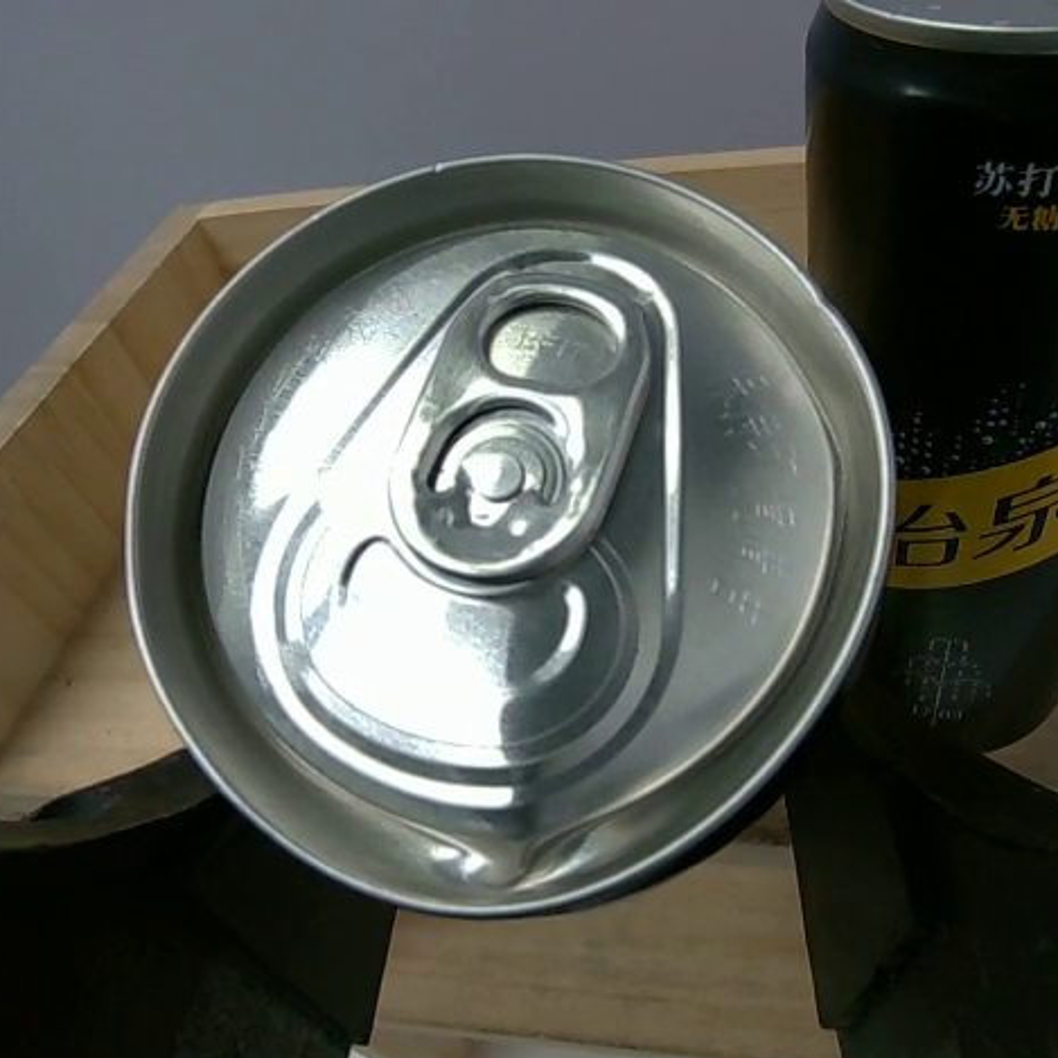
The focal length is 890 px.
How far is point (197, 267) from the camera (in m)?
0.309
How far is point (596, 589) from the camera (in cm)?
8.4
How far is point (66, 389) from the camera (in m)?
0.255
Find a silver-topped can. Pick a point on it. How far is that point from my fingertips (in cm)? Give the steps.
Where the fingertips would meet: pixel (602, 647), depth ≈ 14.9 cm
Silver-topped can: pixel (513, 479), depth ≈ 8.4 cm
Ahead = object depth − fingertip depth = 8.4 − 14.9 = -6.5 cm
Right of the fingertips ≈ -0.6 cm
Down from the fingertips ≈ -2.4 cm
Total distance = √(ahead² + right² + down²) = √((-6.5)² + (-0.6)² + (-2.4)²) = 7.0 cm
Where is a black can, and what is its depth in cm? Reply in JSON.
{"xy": [1038, 174], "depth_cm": 9.5}
